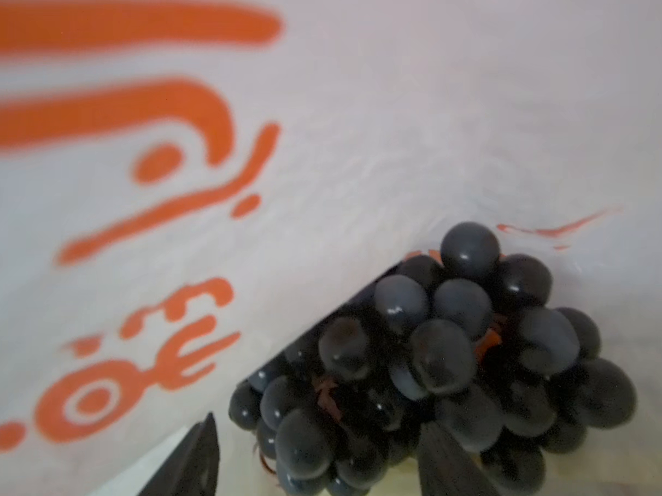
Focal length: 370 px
pixel [117, 493]–pixel [498, 482] distance (centimeters): 22
lens-to-pixel [498, 482] distance (centimeters): 11
pixel [488, 419] vs pixel [117, 493] nearer: pixel [488, 419]
pixel [371, 389] distance from lens (centimeters): 12
